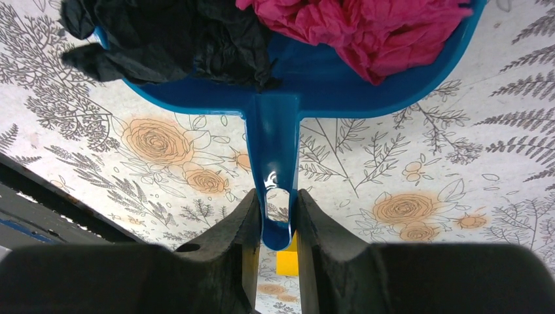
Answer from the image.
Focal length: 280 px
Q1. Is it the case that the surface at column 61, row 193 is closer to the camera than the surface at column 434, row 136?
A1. no

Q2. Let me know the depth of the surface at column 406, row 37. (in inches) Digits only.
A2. 3.4

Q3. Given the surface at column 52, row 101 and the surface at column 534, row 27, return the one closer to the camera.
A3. surface at column 534, row 27

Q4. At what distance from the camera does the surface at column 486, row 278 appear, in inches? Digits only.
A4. 1.2

